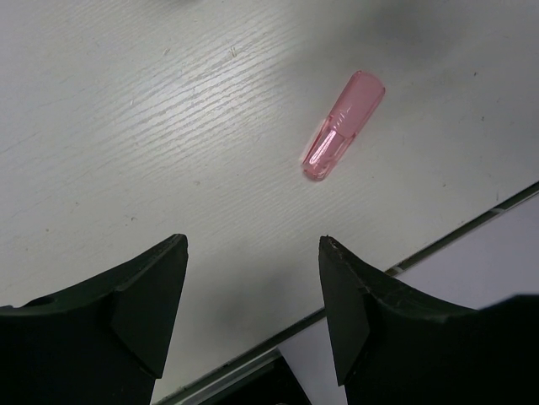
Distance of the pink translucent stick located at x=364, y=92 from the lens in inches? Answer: That's 9.6 inches.
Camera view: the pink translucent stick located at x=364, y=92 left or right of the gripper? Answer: Confirmed: right.
